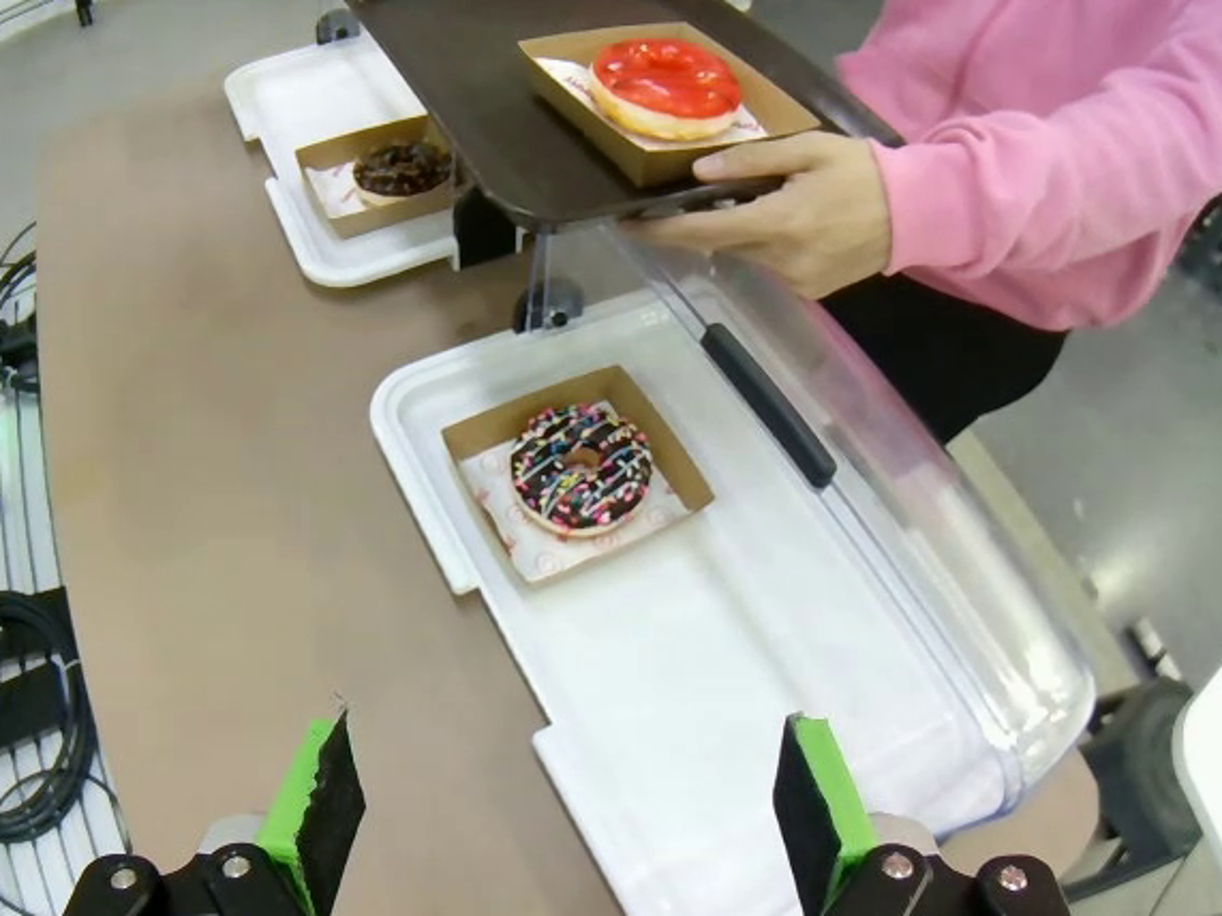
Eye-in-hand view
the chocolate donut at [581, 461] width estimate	9.2 centimetres
